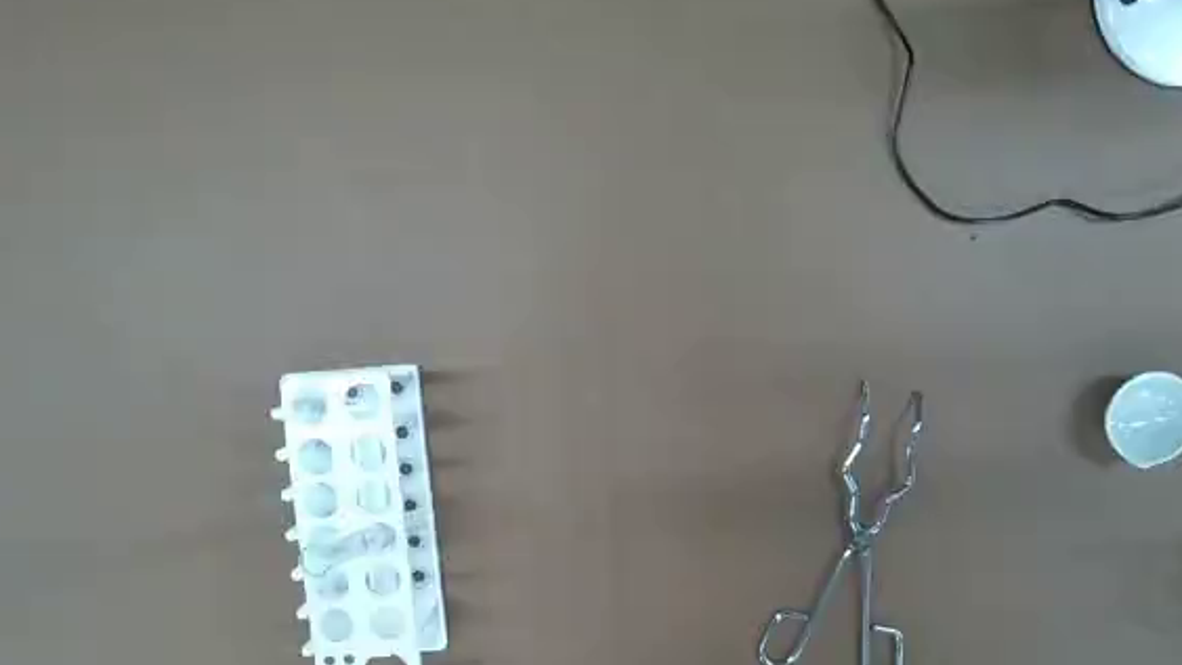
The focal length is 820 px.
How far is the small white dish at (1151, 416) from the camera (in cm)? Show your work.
Physical size ≈ 6.7 cm
Opposite edges: (1132, 377), (1172, 458)
Size in pixels = √((1172 − 1132)² + (458 − 377)²) = 90 px
Distance from the camera = focal length × physical size / size in pixels = 820 × 6.7 / 90 = 61.0 cm
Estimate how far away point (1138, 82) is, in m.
0.56
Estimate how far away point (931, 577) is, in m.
0.62
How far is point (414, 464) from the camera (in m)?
0.60
